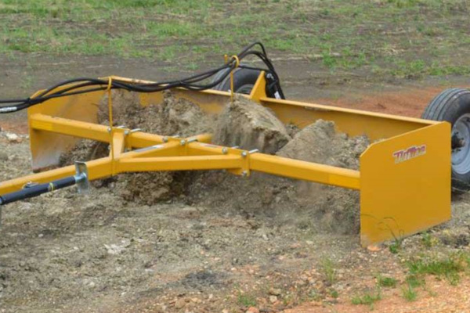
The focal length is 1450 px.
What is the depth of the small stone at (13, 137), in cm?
1402.2
